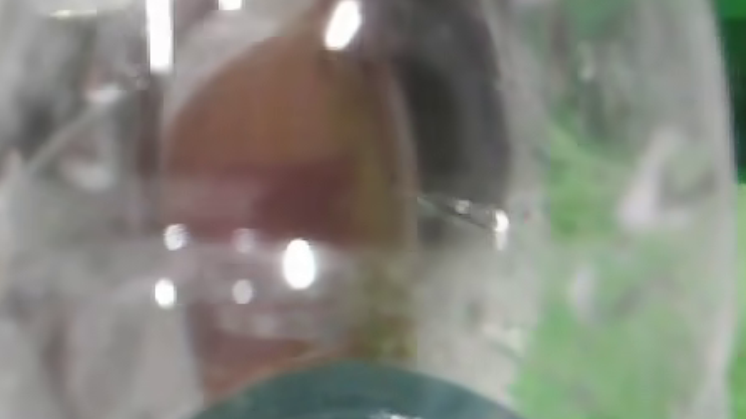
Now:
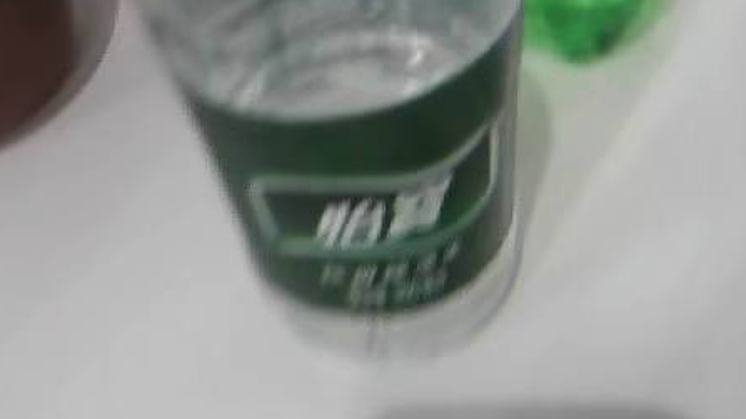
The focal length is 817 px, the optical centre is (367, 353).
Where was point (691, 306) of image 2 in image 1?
out of view
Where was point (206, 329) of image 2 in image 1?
out of view
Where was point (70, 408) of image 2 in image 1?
out of view
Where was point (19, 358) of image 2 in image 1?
out of view
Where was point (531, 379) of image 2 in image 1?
out of view
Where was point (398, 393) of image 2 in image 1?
out of view
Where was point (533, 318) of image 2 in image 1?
out of view
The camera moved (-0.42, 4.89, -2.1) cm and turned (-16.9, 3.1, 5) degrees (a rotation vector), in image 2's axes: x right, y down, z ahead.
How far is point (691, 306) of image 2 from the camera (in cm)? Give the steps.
In image 1: out of view, so can't triangulate
Estimated depth ≈ 15.5 cm
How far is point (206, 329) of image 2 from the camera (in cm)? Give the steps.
In image 1: out of view, so can't triangulate
Estimated depth ≈ 16.2 cm
